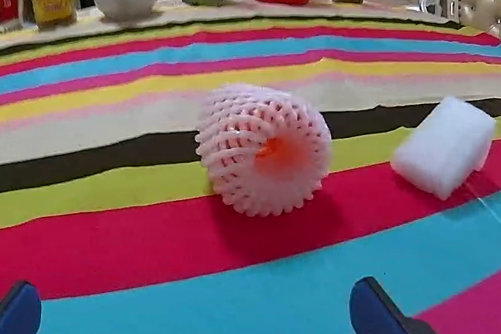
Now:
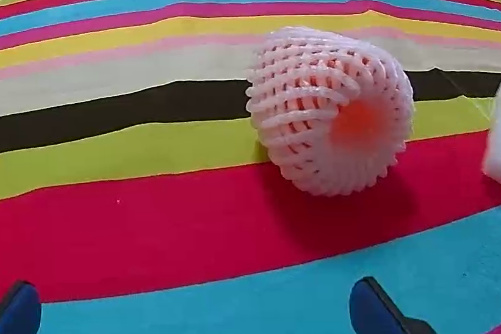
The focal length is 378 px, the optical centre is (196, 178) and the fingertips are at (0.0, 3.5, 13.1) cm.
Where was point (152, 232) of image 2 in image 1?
[123, 249]
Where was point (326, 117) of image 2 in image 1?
[248, 153]
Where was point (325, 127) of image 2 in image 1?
[249, 161]
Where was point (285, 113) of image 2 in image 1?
[218, 152]
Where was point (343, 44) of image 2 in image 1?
[264, 95]
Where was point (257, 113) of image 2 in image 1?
[202, 155]
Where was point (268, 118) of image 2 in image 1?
[207, 157]
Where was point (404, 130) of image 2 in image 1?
[323, 159]
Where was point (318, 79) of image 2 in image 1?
[240, 125]
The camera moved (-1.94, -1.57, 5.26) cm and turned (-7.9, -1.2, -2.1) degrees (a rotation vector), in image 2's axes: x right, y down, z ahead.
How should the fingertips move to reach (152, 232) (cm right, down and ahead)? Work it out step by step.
Same point in image 1: (123, 249)
Lens distortion: small
With the camera's turn undone = (123, 249) rotated by (7.9, 1.2, 2.1) degrees = (131, 193)
Disparity in y = 193 - 232 = -39 px
Pixels from centre = 193 - 178 = 15 px
Depth = (focal length * move down - pixels from centre * move ahead) / disparity = (378 * (-1.57) - 15 * 5.26) / (-39) = (-593.46 - 78.9) / (-39) = -672.36 / (-39) = 17.2 cm
Right of the camera = (x - centre x) * depth / focal length = (152 - 196) * 17.2 / 378 = -2.0 cm
Down from the camera = (y - centre y) * depth / focal length = (232 - 178) * 17.2 / 378 = 2.5 cm
Offset = (right, down, depth) - fingertips = (-2.0, 2.5, 17.2) - (0.0, 3.5, 13.1) = (-2.0, -1.0, 4.1) cm
Between the fingers? no
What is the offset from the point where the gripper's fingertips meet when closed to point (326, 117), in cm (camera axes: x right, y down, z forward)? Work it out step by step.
Same point in image 1: (248, 153)
Lens distortion: too large to triangulate
Depth by eye ~ 15.1 cm
Right of the camera ~ 5.5 cm
Down from the camera ~ -2.6 cm
Offset = (right, down, depth) - fingertips = (5.5, -2.6, 15.1) - (0.0, 3.5, 13.1) = (5.5, -6.1, 2.0) cm
Between the fingers? no
